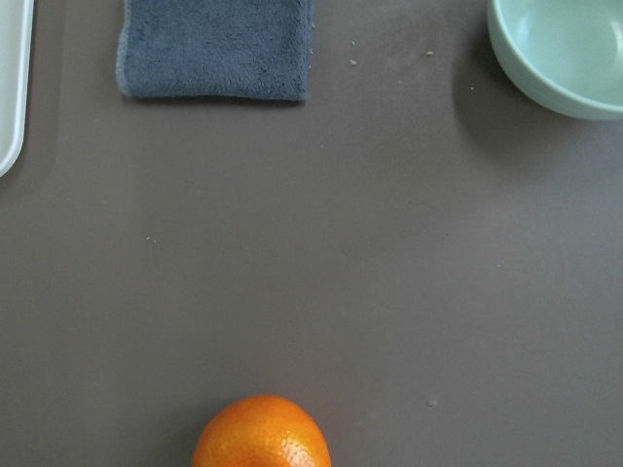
> Can you tell how far point (343, 253) is from the camera? Round it. Say it as you would aloud.
Twenty-eight centimetres.
> Distance of point (356, 340) from the lens? Round it. Say it as you would aloud.
Twenty-eight centimetres.
> Distance of point (444, 312) from the lens? Round it. Say it as you would aloud.
Twenty-eight centimetres.
> Say the depth of point (227, 393). Round it. Say it as you would aloud.
Twenty-eight centimetres.
> Say the depth of point (387, 141). Round it. Say it as you would aloud.
Twenty-nine centimetres.
